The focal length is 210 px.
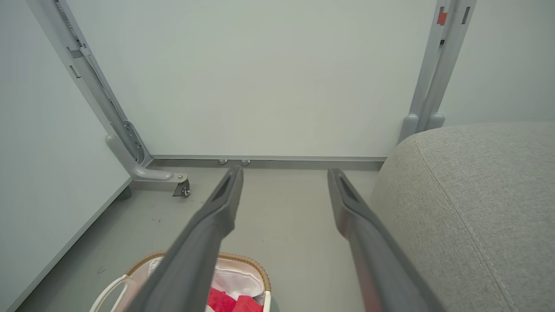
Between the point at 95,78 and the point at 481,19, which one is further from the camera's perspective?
the point at 95,78

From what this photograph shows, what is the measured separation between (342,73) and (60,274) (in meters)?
0.972

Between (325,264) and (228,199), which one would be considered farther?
(325,264)

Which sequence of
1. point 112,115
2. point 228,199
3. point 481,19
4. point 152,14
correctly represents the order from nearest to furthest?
1. point 228,199
2. point 481,19
3. point 152,14
4. point 112,115

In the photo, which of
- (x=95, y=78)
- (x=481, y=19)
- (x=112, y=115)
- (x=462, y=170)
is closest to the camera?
(x=462, y=170)

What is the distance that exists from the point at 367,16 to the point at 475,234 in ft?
1.609

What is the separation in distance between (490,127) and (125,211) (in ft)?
3.296

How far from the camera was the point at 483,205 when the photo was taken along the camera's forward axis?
22.9cm

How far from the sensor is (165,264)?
6.1 centimetres

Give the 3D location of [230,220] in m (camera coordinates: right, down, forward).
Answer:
(-0.020, 0.028, 0.089)

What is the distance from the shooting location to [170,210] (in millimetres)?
725

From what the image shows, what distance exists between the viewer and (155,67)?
63.6 cm

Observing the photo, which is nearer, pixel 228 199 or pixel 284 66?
pixel 228 199

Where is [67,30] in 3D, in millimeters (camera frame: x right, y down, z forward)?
(-581, -346, 553)

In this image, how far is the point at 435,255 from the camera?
239 millimetres

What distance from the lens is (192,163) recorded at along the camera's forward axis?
0.928 meters

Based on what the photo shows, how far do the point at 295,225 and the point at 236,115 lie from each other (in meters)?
0.394

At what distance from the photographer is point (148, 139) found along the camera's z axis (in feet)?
2.682

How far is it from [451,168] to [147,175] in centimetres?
83.5

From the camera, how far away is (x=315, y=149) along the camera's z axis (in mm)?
735

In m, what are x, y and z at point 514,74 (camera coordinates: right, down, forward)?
(0.598, -0.203, 0.505)

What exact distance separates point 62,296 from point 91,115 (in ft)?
1.640

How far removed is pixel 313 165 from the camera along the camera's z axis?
819 millimetres
